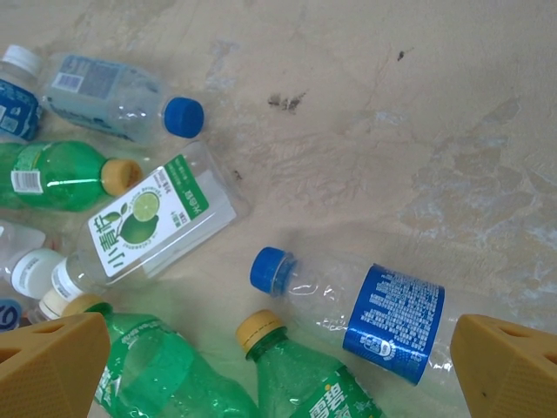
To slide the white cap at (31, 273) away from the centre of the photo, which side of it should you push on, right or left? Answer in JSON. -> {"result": "right"}
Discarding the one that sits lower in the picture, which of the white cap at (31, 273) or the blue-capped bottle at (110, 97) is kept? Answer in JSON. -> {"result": "the blue-capped bottle"}
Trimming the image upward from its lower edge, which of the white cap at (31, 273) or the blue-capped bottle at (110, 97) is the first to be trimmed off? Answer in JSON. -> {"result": "the white cap"}
